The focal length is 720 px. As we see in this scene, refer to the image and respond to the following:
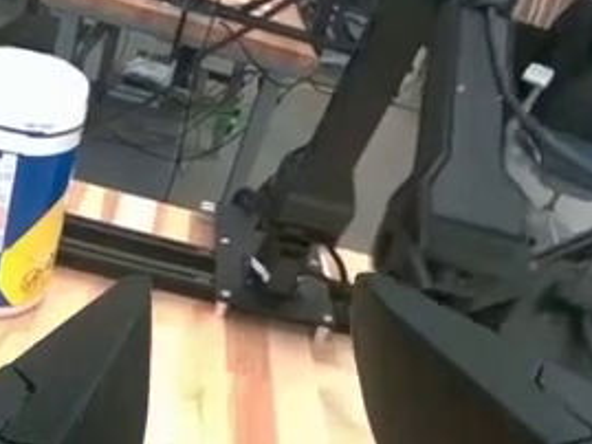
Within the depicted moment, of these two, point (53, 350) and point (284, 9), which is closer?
point (53, 350)

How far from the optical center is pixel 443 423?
0.082 m

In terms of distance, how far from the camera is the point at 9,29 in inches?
93.56

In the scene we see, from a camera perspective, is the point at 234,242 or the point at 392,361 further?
the point at 234,242

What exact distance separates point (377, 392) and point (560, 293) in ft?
0.739

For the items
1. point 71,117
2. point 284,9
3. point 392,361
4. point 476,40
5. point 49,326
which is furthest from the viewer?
point 284,9

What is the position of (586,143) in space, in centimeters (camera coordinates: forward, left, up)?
(295.9, -112.3, 31.2)

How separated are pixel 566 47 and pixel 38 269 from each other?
2.805 m

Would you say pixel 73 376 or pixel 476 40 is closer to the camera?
pixel 73 376

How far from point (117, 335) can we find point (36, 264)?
0.546 m

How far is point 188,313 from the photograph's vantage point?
2.277 ft

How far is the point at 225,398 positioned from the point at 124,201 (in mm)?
316

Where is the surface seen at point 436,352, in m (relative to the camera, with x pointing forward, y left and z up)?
(0.082, -0.015, -0.014)

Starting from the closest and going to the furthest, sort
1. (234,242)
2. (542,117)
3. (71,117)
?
(71,117), (234,242), (542,117)

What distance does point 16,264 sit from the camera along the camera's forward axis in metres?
0.571

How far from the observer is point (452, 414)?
3.12 inches

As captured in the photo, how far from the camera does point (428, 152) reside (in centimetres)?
40.5

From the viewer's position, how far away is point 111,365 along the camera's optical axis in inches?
2.85

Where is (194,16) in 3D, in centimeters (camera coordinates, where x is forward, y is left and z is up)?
(177.3, 25.9, 52.3)

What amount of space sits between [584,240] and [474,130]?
358 millimetres

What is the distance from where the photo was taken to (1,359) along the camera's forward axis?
55.1 centimetres

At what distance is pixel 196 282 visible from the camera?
72.0 centimetres

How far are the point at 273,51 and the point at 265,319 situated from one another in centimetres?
119.3
